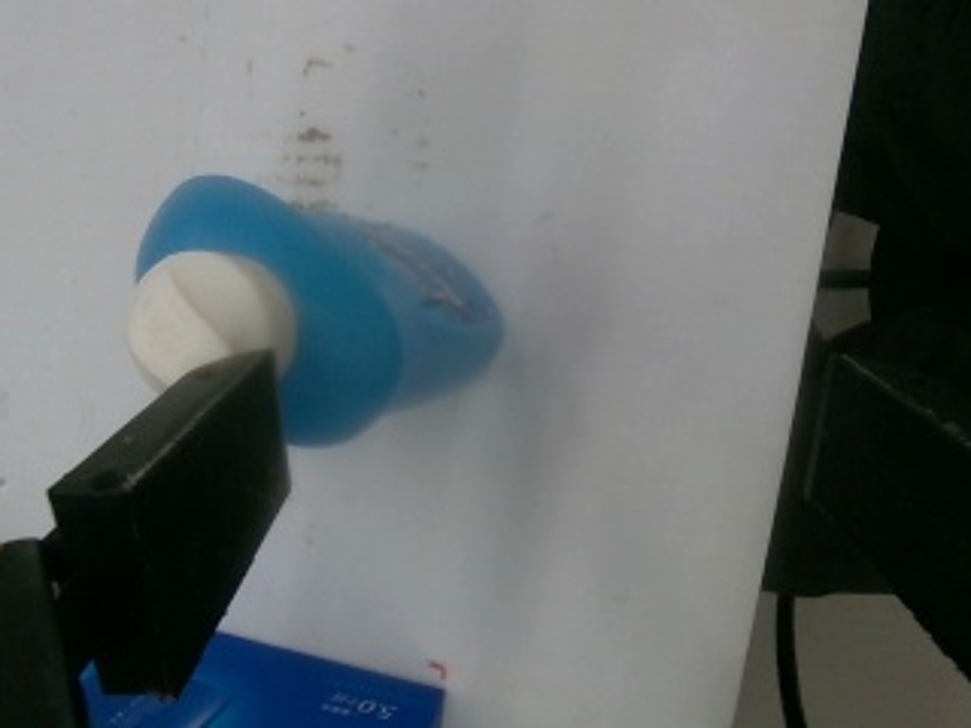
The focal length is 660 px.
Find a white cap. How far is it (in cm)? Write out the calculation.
Pixel: (210, 310)
Edge pixels: (129, 327), (288, 303)
Size in the image = √((288 − 129)² + (327 − 303)²) = 161 px
True size ≈ 3.1 cm
Depth = focal length × true size ÷ size in the image = 660 × 3.1 ÷ 161 = 12.7 cm
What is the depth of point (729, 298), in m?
0.292
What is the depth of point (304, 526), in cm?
34.1
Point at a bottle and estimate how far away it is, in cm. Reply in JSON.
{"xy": [323, 286], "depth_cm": 15.0}
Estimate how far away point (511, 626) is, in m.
0.326
